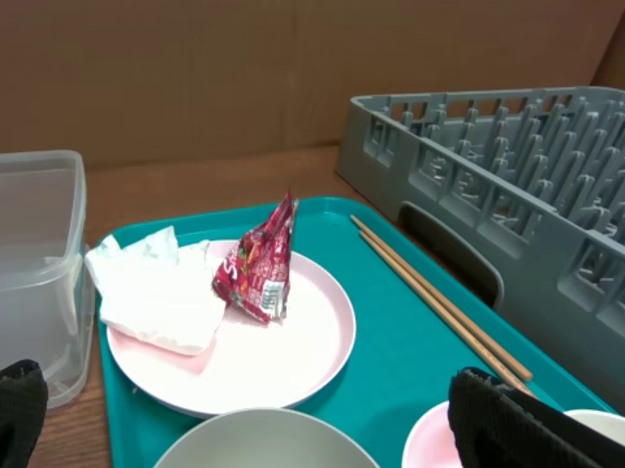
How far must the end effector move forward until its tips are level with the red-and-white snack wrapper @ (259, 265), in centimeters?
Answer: approximately 23.7 cm
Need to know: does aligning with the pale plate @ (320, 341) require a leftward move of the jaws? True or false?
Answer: false
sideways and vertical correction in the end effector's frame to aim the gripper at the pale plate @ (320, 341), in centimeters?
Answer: right 5.3 cm and down 14.0 cm
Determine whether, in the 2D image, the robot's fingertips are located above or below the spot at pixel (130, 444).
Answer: above
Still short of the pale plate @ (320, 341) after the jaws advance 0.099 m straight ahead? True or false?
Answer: true
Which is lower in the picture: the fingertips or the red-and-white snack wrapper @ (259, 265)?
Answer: the fingertips
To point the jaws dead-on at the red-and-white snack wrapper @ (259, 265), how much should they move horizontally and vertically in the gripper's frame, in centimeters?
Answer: right 0.8 cm and down 10.8 cm
